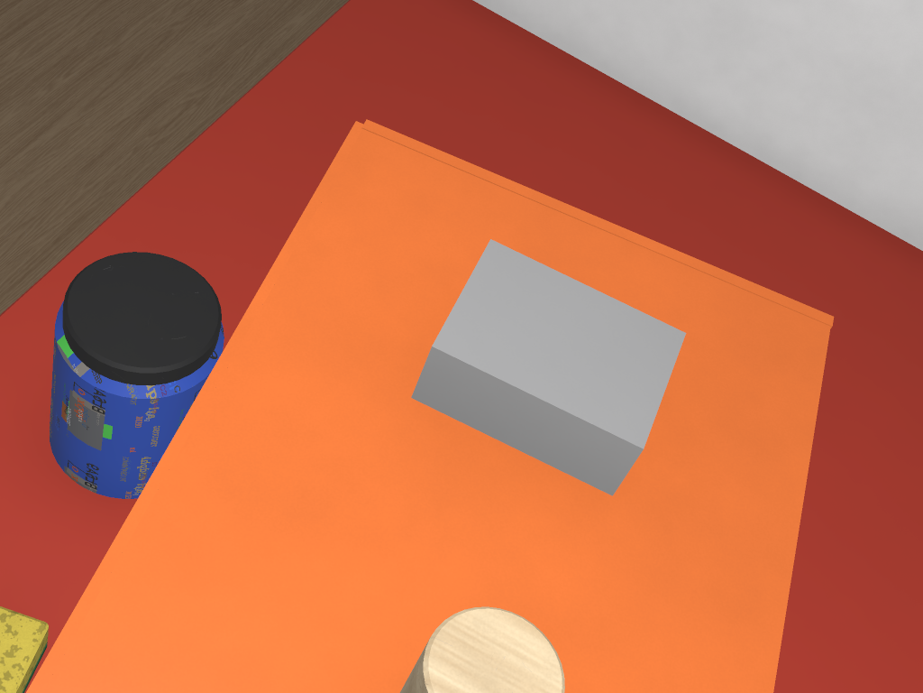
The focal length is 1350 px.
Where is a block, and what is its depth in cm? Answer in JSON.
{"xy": [551, 367], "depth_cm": 45.0}
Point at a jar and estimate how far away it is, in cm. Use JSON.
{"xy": [129, 366], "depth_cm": 69.3}
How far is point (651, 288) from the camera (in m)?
0.53
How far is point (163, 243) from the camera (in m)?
0.92
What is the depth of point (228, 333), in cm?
88.3
